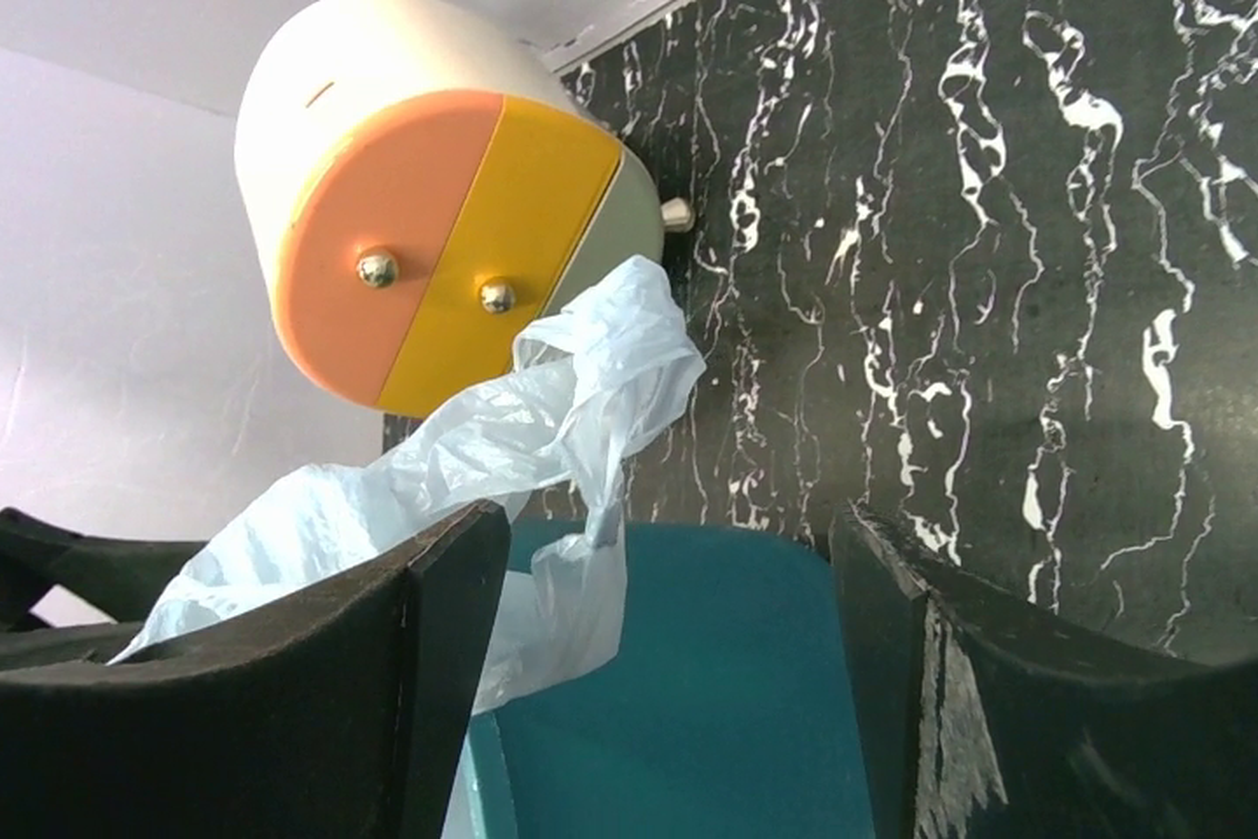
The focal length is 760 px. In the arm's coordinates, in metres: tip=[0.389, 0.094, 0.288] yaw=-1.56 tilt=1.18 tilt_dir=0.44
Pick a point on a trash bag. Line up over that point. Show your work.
Trash bag: pixel (339, 511)
Spot straight below the gripper: (1117, 514)
Offset right in the picture ≈ -0.080 m
Offset up in the picture ≈ 0.003 m
Picture right, in the arm's axes = (cos(yaw), sin(yaw)) = (cos(-1.56), sin(-1.56)) = (0.011, -1.000)
Picture up, in the arm's axes = (-sin(yaw), cos(yaw)) = (1.000, 0.011)
Move = offset right × picture right + offset up × picture up = -0.080 × (0.011, -1.000) + 0.003 × (1.000, 0.011) = (0.002, 0.080) m
Goal = tip + move = (0.389, 0.094) + (0.002, 0.080) = (0.391, 0.174) m
Distance to move = √(0.002² + 0.080²) = 0.080 m
Lined up before the move (within 0.02 m)? 0.080 ≥ 0.02, so no
